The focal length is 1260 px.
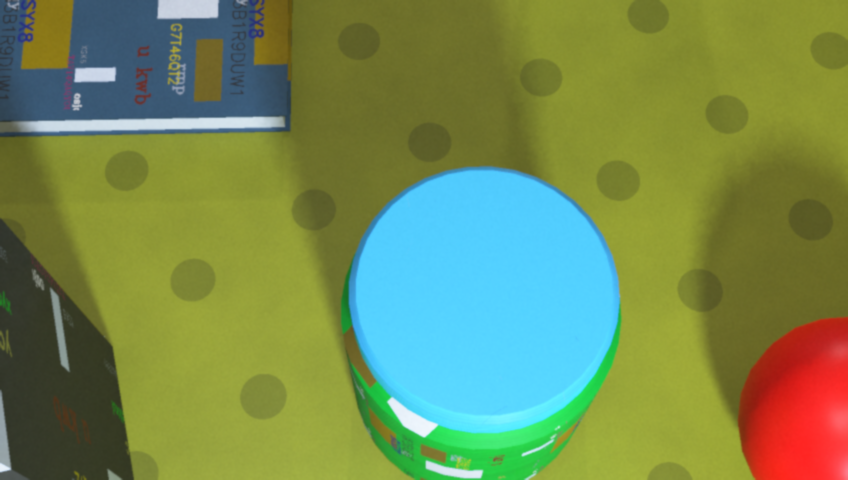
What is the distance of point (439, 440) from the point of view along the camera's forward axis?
0.351 m

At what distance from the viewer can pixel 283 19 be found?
18.93 inches

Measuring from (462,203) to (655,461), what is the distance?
14.0cm

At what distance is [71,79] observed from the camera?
472 mm

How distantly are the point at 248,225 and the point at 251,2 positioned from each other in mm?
87

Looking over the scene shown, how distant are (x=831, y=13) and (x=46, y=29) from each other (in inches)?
12.07

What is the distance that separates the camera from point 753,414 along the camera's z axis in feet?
1.314

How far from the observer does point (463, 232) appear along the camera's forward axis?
13.83 inches

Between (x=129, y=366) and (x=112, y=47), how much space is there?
12.2 cm

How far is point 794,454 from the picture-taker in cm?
38.6

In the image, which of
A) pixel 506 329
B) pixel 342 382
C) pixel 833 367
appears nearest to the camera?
pixel 506 329

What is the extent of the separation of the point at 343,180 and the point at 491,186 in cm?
12.8

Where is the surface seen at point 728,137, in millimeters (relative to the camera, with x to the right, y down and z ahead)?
(116, -39, 480)

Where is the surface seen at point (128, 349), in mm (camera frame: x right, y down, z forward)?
(-106, 39, 451)

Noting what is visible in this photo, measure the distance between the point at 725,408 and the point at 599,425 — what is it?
1.78 inches

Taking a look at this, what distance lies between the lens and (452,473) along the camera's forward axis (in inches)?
15.47

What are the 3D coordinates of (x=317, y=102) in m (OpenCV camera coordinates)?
(-0.041, -0.053, 0.485)

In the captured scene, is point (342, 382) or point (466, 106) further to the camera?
point (466, 106)

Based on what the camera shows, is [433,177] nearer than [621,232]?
Yes

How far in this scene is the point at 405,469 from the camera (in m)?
0.421

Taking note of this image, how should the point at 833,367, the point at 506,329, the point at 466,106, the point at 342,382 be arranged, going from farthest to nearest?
the point at 466,106, the point at 342,382, the point at 833,367, the point at 506,329

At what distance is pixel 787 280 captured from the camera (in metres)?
0.461

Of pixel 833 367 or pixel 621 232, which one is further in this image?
pixel 621 232
